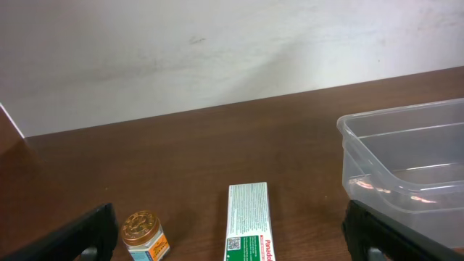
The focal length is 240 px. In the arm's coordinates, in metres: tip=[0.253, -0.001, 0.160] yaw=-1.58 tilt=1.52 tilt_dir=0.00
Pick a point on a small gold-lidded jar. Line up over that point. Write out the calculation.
Small gold-lidded jar: at (143, 238)
Spot straight below the gripper: below the image
Error right in the image ≈ -0.108 m
Error up in the image ≈ 0.088 m
Image right, in the arm's axes = (cos(yaw), sin(yaw)) = (cos(-1.58), sin(-1.58)) = (-0.009, -1.000)
Image up, in the arm's axes = (-sin(yaw), cos(yaw)) = (1.000, -0.009)
Move = error right × image right + error up × image up = -0.108 × (-0.009, -1.000) + 0.088 × (1.000, -0.009) = (0.089, 0.107) m
Target = tip + move = (0.253, -0.001) + (0.089, 0.107) = (0.342, 0.106) m
Distance to move = √(0.089² + 0.107²) = 0.139 m
Lined up already (within 0.02 m)? 0.139 ≥ 0.02, so no
